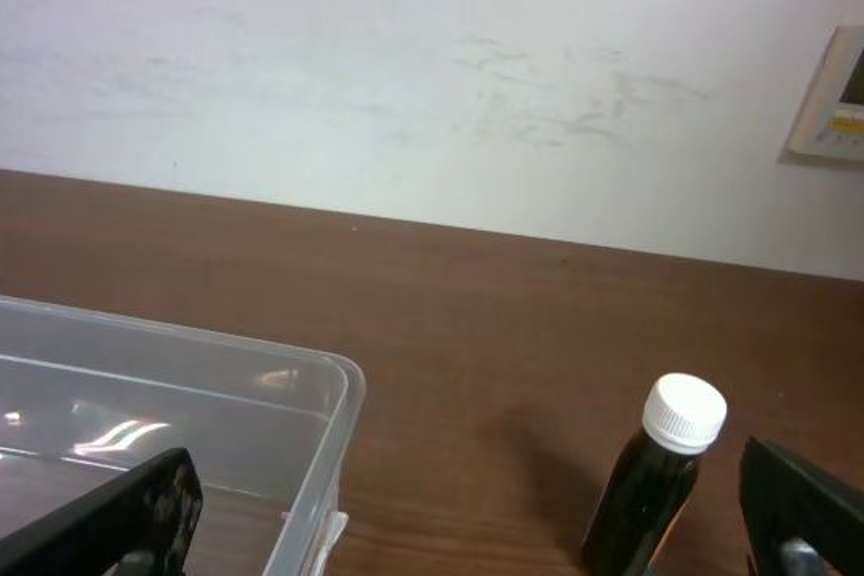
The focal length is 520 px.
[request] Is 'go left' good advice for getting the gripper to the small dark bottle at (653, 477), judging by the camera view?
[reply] no
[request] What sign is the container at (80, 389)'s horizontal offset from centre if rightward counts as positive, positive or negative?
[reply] negative
